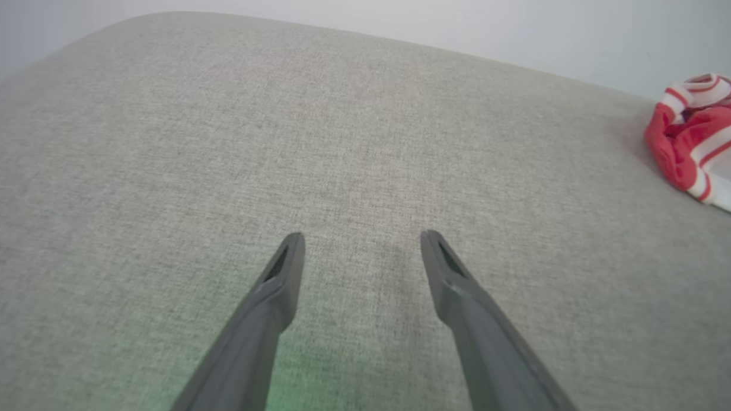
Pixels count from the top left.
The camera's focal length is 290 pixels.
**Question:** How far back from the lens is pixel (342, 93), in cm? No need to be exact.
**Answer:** It's roughly 21 centimeters from the lens.

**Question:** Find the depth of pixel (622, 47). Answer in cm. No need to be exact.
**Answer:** About 45 centimeters.

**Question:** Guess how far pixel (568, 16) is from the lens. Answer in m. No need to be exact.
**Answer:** About 0.42 meters from the camera.

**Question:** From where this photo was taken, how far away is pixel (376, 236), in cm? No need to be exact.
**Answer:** The camera is 14 centimeters from pixel (376, 236).

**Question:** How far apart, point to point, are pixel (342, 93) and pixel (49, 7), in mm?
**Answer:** 682 millimeters or so.

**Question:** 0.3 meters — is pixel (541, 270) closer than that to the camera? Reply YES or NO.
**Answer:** YES.

